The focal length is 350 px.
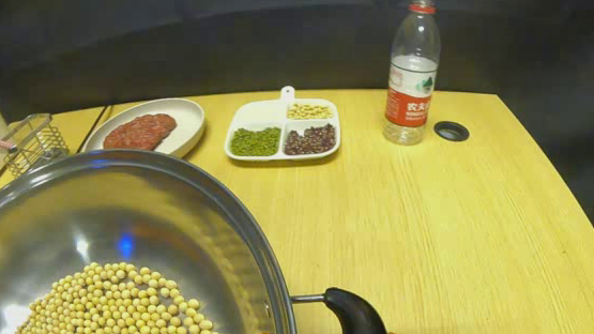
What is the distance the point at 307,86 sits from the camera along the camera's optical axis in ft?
1.99

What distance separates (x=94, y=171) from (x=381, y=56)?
19.46 inches

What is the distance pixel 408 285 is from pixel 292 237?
130 mm

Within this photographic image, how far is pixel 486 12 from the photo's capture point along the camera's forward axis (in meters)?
0.45

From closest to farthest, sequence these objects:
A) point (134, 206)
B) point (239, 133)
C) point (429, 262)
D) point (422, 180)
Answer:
point (134, 206) < point (429, 262) < point (422, 180) < point (239, 133)

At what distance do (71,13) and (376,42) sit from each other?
58.3 centimetres

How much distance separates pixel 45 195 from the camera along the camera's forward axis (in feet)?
0.66

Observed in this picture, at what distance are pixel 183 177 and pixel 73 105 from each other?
2.180ft

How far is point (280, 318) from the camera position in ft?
0.39

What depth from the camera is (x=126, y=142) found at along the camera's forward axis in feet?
1.55

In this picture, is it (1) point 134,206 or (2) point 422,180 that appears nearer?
(1) point 134,206

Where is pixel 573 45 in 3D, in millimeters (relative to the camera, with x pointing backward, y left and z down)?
(-440, -491, -271)

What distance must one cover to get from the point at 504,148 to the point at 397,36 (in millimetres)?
234

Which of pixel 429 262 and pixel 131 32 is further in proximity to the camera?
pixel 131 32

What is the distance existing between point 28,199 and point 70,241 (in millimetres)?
48

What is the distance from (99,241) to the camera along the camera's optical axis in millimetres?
212

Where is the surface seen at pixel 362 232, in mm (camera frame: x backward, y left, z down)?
(-342, -67, 76)

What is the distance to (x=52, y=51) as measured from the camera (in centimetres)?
55.4

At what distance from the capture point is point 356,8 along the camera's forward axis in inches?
19.52

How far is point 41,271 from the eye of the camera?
194mm

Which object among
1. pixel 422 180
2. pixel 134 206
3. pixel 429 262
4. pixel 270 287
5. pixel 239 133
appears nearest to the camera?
pixel 270 287

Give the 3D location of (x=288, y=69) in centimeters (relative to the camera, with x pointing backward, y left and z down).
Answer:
(-58.4, 1.7, -19.6)

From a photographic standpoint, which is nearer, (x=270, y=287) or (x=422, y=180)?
(x=270, y=287)
